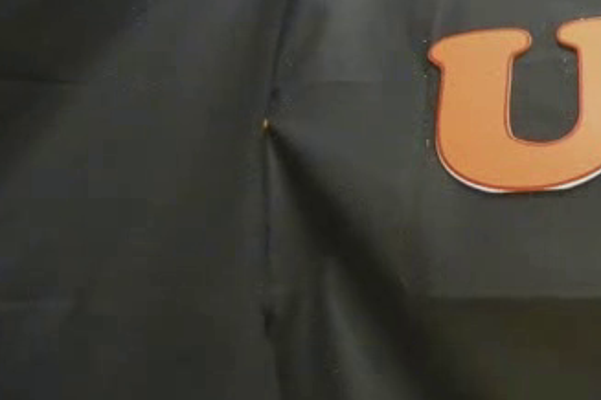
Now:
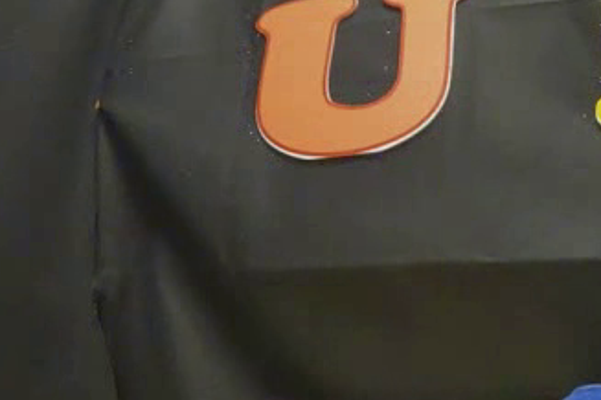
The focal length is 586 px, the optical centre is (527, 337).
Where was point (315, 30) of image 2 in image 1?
[490, 64]
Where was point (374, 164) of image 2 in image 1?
[557, 200]
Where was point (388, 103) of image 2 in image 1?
[571, 142]
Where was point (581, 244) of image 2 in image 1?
out of view
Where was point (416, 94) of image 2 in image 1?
[598, 135]
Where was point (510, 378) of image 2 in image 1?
out of view
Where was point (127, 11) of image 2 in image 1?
[285, 33]
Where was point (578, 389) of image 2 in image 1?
out of view
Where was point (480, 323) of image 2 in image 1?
out of view
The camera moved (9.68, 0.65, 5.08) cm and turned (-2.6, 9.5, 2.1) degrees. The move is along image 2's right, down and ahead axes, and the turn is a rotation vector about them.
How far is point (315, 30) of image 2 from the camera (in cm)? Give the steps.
Match in image 1: (490, 64)
Lens distortion: too large to triangulate
Depth by eye: about 64.9 cm
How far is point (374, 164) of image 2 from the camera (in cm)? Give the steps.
Match in image 1: (557, 200)
Lens distortion: too large to triangulate
Depth by eye: about 64.8 cm
